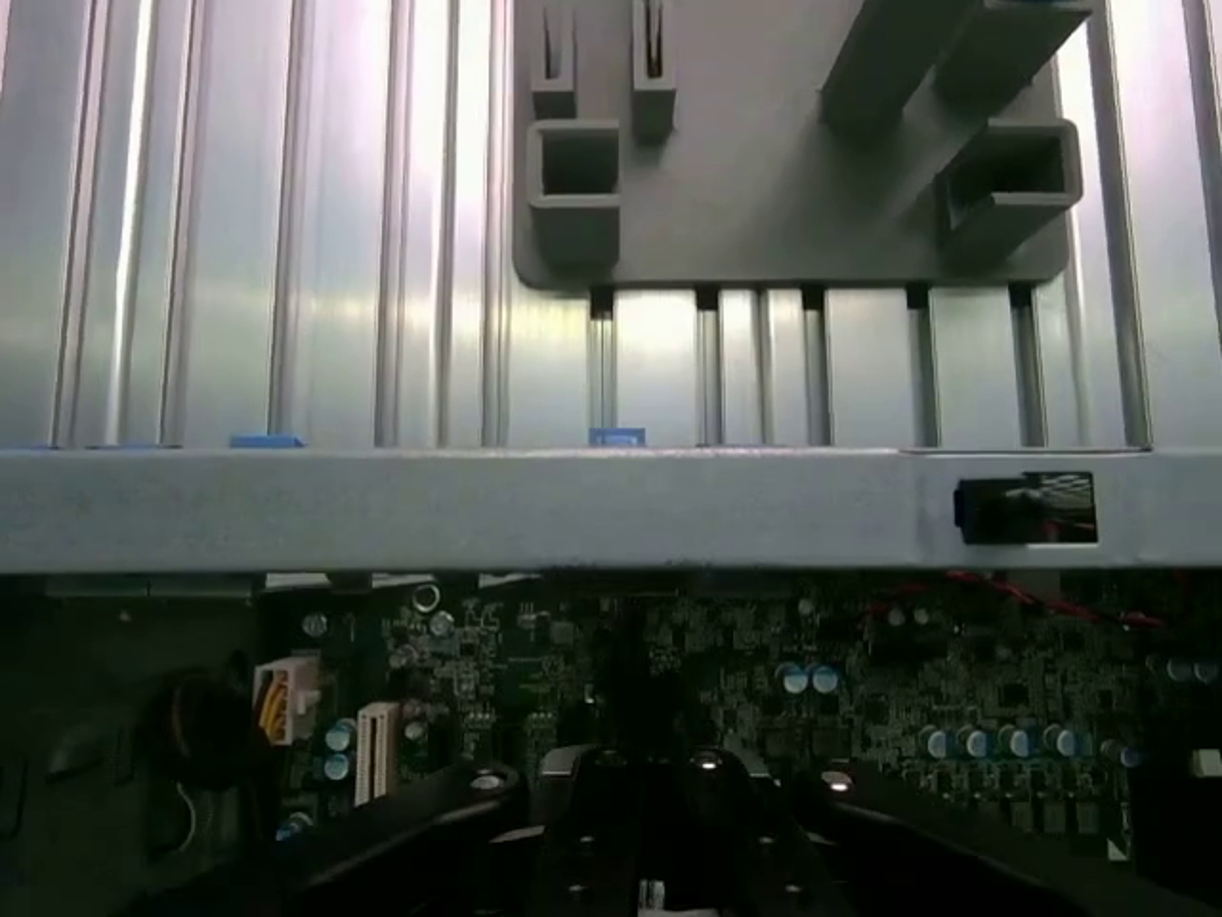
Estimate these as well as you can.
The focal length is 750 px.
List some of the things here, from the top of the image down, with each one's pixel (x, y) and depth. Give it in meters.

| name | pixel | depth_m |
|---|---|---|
| gray plastic fixture | [653, 33] | 0.267 |
| gray plastic fixture | [1005, 44] | 0.264 |
| gray plastic fixture | [890, 46] | 0.242 |
| gray plastic fixture | [554, 48] | 0.266 |
| gray plastic fixture | [571, 165] | 0.255 |
| gray plastic fixture | [1011, 180] | 0.263 |
| green circuit board | [1030, 707] | 0.244 |

